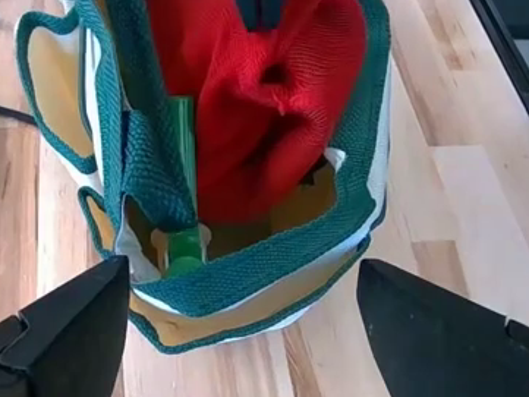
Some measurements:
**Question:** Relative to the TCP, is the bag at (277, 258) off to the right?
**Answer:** yes

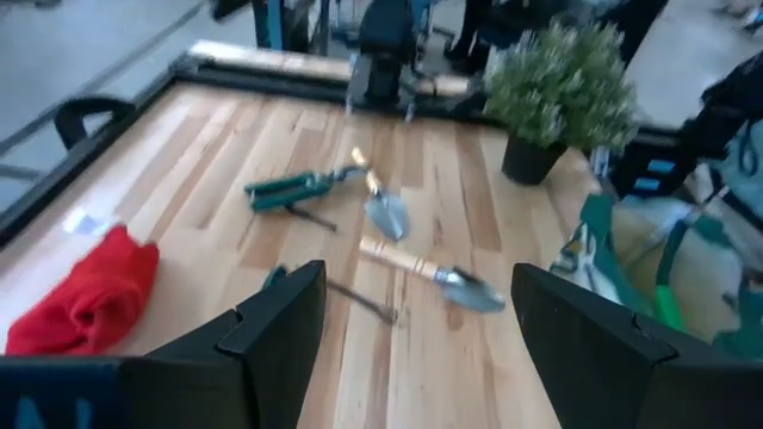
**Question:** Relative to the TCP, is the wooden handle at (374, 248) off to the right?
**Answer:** no

